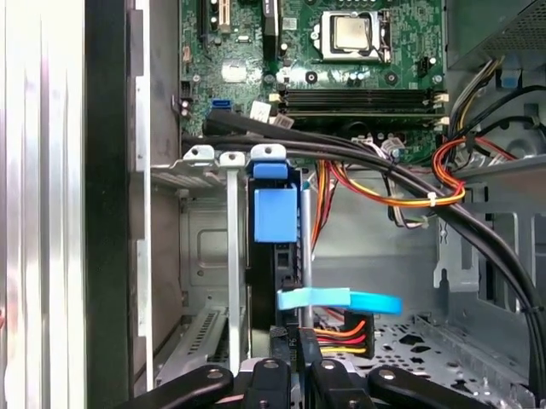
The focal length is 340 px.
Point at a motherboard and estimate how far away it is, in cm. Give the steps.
Pixel: (351, 68)
Edge pixels: (180, 81), (443, 81)
Apparent span = 443 - 180 = 263 px
Physical span ≈ 24.0 cm
Distance = focal length × physical span / apparent span = 340 × 24.0 / 263 = 31.0 cm
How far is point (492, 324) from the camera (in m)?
0.254
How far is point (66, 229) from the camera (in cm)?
31.8
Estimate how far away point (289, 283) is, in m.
0.170
